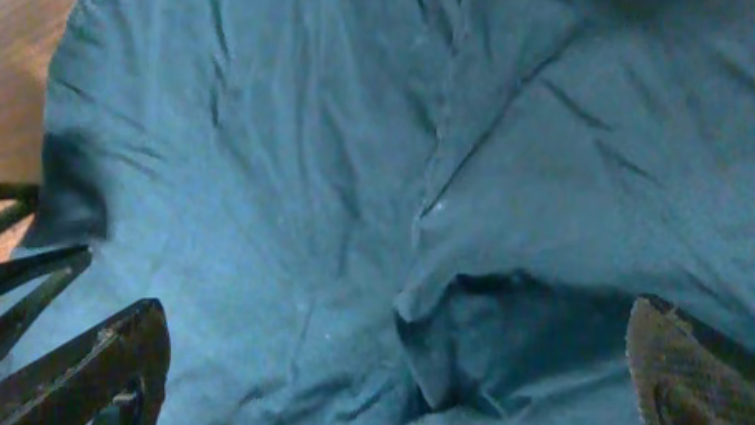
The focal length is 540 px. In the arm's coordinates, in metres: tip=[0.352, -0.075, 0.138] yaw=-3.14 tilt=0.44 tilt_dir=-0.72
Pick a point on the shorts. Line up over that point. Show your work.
Shorts: at (364, 65)
Going straight down, the gripper lands at: (509, 179)
Error right in the picture ≈ -0.068 m
Error up in the picture ≈ 0.049 m
Picture right, in the arm's axes = (cos(yaw), sin(yaw)) = (cos(-3.14), sin(-3.14)) = (-1.000, -0.002)
Picture up, in the arm's axes = (-sin(yaw), cos(yaw)) = (0.002, -1.000)
Move = error right * picture right + error up * picture up = -0.068 * (-1.000, -0.002) + 0.049 * (0.002, -1.000) = (0.068, -0.049) m
New position = tip + move = (0.352, -0.075) + (0.068, -0.049) = (0.420, -0.124) m
Length of the move = sqrt(0.068^2 + (-0.049)^2) = 0.084 m
Lined up to begin with (within 0.02 m)? 0.084 >= 0.02, so no
